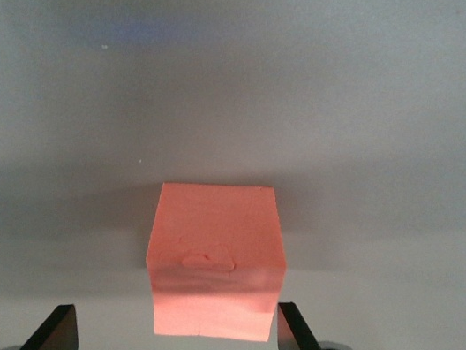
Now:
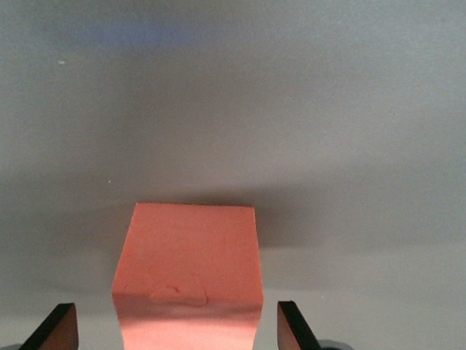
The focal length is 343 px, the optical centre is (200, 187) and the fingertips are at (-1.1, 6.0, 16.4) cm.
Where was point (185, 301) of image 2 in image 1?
[215, 267]
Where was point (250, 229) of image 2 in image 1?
[271, 206]
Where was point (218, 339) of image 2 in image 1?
[242, 306]
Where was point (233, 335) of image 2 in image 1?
[258, 301]
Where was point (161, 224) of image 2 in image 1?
[188, 201]
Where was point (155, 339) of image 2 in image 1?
[184, 306]
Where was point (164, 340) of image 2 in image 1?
[192, 307]
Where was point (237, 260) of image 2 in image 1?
[261, 232]
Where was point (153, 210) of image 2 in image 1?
[179, 189]
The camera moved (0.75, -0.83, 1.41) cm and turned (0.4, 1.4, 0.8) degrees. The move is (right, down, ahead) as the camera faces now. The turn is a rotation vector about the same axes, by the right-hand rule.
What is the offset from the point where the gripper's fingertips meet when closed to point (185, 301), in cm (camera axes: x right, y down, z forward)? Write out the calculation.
Match in image 1: (215, 267)
Lens distortion: small
With the camera's turn undone = (215, 267) rotated by (-0.4, -1.4, -0.8) degrees = (208, 269)
Parallax in y = 269 - 301 = -32 px
Pixels from centre = 269 - 187 = 82 px
Depth = (focal length × move down - pixels from centre × move ahead) / parallax = (343 × (-0.83) - 82 × 1.41) / (-32) = (-284.69 - 115.62) / (-32) = -400.31 / (-32) = 12.5 cm
Right of the camera = (x - centre x) × depth / focal length = (185 - 200) × 12.5 / 343 = -0.5 cm
Down from the camera = (y - centre y) × depth / focal length = (301 - 187) × 12.5 / 343 = 4.2 cm
From the fingertips = (right, down, depth) - fingertips = (-0.5, 4.2, 12.5) - (-1.1, 6.0, 16.4) = (0.6, -1.8, -3.9) cm
Would closing now pinch that exact spot? no
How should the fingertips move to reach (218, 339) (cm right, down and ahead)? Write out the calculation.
Match in image 1: (242, 306)
Lens distortion: small
With the camera's turn undone = (242, 306) rotated by (-0.4, -1.4, -0.8) degrees = (235, 308)
Parallax in y = 308 - 339 = -31 px
Pixels from centre = 308 - 187 = 121 px
Depth = (focal length × move down - pixels from centre × move ahead) / parallax = (343 × (-0.83) - 121 × 1.41) / (-31) = (-284.69 - 170.61) / (-31) = -455.3 / (-31) = 14.7 cm
Right of the camera = (x - centre x) × depth / focal length = (218 - 200) × 14.7 / 343 = 0.8 cm
Down from the camera = (y - centre y) × depth / focal length = (339 - 187) × 14.7 / 343 = 6.5 cm
From the fingertips = (right, down, depth) - fingertips = (0.8, 6.5, 14.7) - (-1.1, 6.0, 16.4) = (1.9, 0.5, -1.7) cm
Would closing now pinch that exact spot? yes
